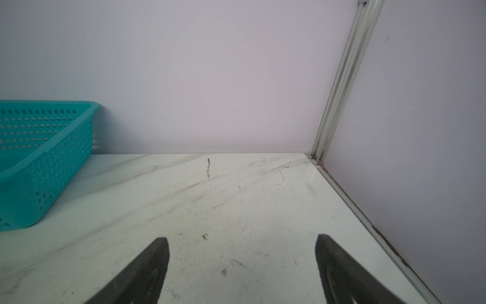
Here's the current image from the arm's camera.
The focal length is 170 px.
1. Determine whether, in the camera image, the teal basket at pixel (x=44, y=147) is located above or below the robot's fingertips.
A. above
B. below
A
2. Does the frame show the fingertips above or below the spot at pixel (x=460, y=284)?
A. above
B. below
A
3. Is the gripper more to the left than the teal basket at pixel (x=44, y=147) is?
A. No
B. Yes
A
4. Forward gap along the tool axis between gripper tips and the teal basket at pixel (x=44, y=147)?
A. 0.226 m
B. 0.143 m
B
